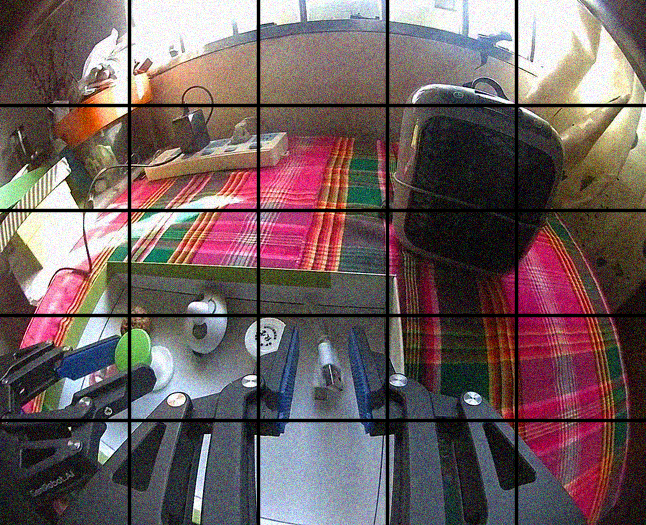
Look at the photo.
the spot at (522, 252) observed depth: 13.4 cm
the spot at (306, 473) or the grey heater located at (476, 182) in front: the spot at (306, 473)
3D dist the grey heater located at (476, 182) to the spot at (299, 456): 18.7 cm
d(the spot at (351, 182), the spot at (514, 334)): 22.9 cm
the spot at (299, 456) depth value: 10.6 cm
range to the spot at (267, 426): 6.4 cm
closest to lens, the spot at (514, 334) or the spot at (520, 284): the spot at (514, 334)
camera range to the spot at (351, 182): 27.4 cm
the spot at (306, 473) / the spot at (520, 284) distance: 21.8 cm
